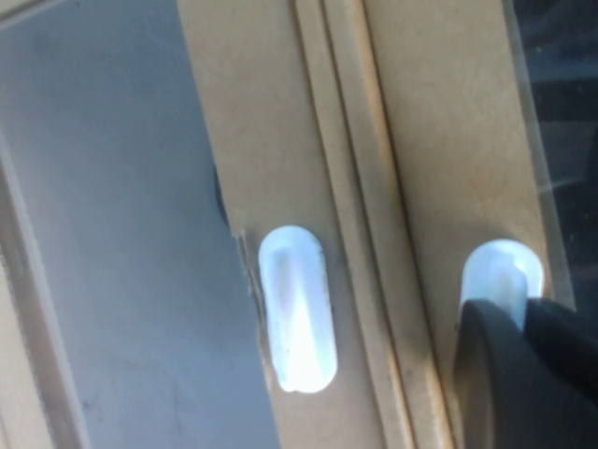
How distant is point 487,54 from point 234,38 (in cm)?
5.2

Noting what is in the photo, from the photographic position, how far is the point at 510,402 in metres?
0.075

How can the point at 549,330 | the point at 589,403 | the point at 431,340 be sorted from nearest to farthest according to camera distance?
the point at 589,403
the point at 549,330
the point at 431,340

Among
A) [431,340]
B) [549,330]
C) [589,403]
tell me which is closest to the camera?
[589,403]

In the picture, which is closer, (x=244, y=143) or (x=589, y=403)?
(x=589, y=403)

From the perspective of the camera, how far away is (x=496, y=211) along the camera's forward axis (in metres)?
0.112

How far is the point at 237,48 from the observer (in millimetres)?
123

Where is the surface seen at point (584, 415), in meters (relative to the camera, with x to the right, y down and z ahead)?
(0.037, 0.023, 0.072)

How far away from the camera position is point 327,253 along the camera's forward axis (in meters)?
0.124

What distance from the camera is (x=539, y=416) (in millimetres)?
72

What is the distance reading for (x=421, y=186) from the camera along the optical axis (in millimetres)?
116

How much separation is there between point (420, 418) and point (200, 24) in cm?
9.8

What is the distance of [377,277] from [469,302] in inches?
0.76

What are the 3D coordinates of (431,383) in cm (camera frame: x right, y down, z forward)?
(3.0, 3.2, 12.1)

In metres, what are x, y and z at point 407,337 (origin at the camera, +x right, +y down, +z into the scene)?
(0.025, 0.023, 0.121)

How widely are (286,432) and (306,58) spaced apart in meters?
0.086

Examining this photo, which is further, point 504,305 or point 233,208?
point 233,208

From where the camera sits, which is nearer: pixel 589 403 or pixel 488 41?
pixel 589 403

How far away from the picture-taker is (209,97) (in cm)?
12.7

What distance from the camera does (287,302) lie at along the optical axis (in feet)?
0.406

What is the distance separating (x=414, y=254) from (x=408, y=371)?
2.6 centimetres

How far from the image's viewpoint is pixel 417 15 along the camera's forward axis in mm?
111
